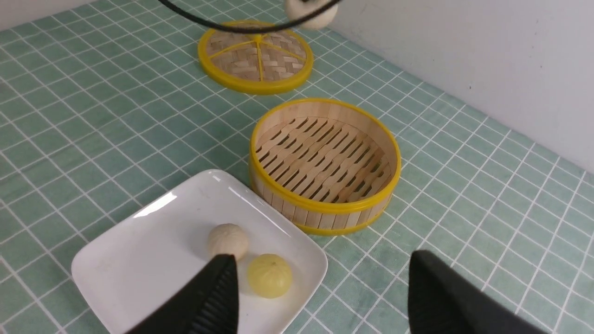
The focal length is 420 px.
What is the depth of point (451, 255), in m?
0.60
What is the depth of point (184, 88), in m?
0.77
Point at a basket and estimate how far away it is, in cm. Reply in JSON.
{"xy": [325, 152], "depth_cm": 66.6}
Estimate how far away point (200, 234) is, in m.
0.56
